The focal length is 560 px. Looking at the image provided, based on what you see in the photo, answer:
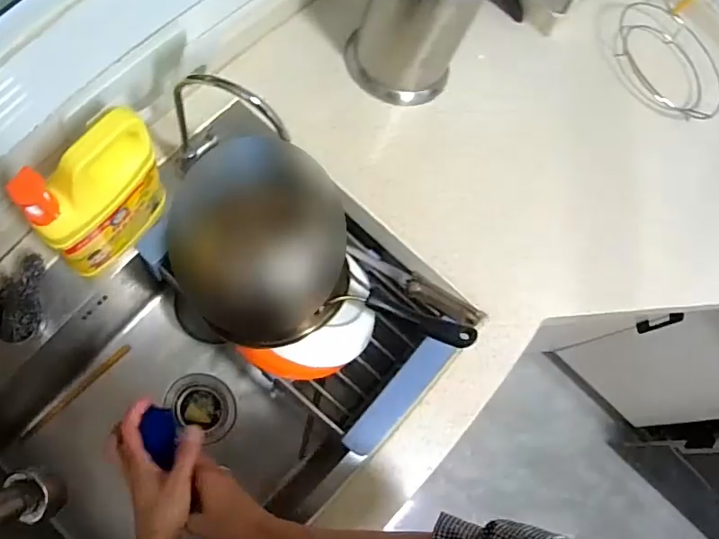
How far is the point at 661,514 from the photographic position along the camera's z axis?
1554 millimetres

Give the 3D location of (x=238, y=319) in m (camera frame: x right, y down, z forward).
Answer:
(-0.138, 0.058, 0.626)

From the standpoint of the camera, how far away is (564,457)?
4.958ft

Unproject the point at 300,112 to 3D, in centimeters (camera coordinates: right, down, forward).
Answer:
(-8.0, -21.7, 74.0)

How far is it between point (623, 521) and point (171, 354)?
1532mm

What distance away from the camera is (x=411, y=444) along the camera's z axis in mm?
645

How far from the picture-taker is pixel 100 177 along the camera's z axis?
46.3 centimetres

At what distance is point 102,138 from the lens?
1.449ft

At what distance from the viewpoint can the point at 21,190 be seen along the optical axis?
0.39 meters

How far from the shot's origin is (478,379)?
0.69 metres

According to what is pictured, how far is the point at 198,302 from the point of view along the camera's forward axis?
0.65 m

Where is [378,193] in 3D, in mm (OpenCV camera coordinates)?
(26, -104, 763)

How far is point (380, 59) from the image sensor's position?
2.457 feet
